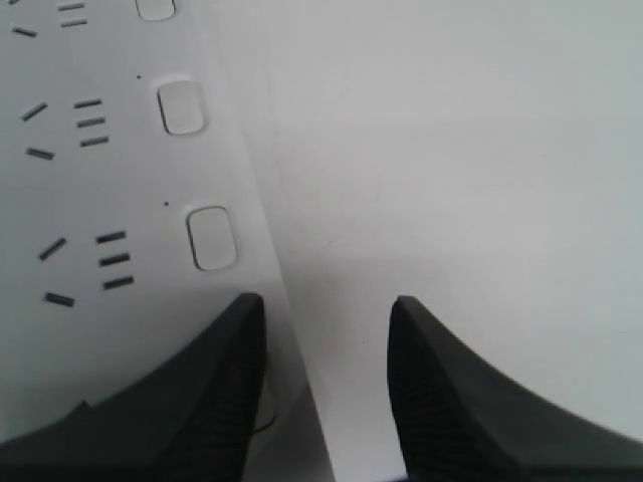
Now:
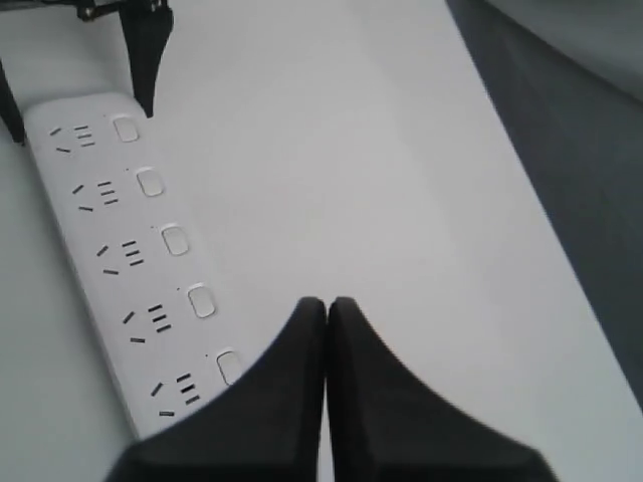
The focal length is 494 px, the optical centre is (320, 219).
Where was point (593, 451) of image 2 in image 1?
out of view
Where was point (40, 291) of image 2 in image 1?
out of view
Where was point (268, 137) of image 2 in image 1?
out of view
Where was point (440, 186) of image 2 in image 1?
out of view
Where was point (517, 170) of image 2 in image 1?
out of view
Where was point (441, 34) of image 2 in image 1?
out of view
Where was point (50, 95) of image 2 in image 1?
out of view
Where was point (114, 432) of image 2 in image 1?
out of view
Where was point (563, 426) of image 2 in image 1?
out of view
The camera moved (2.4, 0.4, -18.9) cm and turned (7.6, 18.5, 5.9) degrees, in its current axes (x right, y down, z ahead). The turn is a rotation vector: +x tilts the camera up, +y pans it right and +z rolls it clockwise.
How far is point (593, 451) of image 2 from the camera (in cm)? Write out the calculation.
Match in image 1: out of view, so can't triangulate
Estimated depth ≈ 37.9 cm
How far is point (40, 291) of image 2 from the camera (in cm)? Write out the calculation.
Match in image 1: out of view, so can't triangulate
Estimated depth ≈ 28.7 cm
